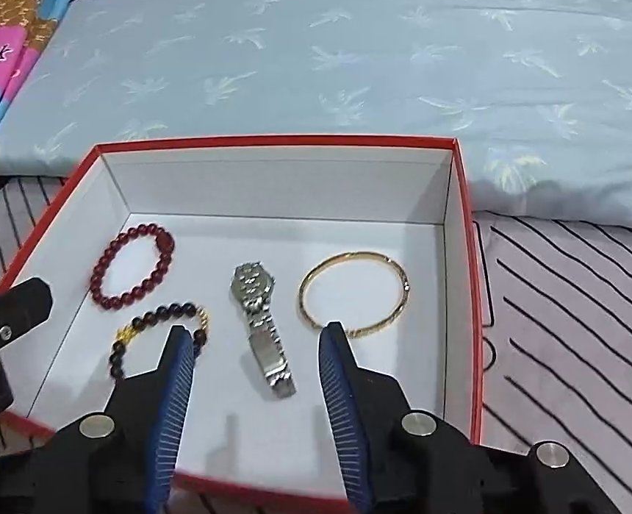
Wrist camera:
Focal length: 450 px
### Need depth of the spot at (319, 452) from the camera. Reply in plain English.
19.8 cm or so.

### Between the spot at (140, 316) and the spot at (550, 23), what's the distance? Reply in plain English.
About 46.9 cm, straight-line.

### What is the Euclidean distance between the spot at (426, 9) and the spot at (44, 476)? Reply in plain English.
49.0 cm

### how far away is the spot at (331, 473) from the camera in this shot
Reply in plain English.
Roughly 19.2 cm from the viewpoint.

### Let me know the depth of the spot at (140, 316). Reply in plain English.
About 25.4 cm.

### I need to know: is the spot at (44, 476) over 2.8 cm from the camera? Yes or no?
yes

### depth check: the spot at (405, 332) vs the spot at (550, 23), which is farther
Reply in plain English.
The farther one is the spot at (550, 23).

